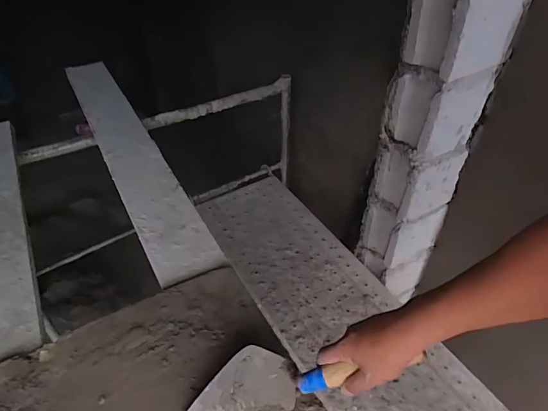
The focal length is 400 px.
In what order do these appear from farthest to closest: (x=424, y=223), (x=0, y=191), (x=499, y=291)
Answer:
(x=424, y=223) → (x=0, y=191) → (x=499, y=291)

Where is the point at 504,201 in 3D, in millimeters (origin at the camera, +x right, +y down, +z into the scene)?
(735, -13, 1279)

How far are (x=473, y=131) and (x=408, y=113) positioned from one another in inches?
7.38

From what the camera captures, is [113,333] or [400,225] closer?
[113,333]

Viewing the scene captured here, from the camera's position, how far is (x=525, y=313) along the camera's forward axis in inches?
16.18

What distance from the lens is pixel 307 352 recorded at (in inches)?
48.92

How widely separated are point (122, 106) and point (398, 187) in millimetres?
1006

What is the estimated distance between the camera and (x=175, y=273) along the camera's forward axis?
87.5cm

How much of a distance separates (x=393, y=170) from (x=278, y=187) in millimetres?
735

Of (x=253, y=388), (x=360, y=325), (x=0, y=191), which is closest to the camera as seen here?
(x=360, y=325)

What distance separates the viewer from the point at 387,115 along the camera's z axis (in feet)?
3.811

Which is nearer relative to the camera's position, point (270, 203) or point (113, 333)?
point (113, 333)

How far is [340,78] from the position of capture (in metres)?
1.494

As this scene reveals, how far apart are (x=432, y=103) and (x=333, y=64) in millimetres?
538

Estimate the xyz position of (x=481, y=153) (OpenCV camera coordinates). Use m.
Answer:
(0.597, -0.149, 1.155)

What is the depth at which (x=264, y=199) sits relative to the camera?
1769 mm

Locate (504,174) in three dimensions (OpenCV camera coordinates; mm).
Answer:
(694, -94, 1211)

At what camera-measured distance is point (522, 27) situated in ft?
2.966

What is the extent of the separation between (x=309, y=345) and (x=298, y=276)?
26.5 cm

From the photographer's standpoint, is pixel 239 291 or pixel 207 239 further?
pixel 207 239

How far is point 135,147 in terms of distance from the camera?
4.038 ft

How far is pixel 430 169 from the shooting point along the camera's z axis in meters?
1.128

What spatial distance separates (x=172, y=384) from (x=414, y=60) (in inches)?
37.19
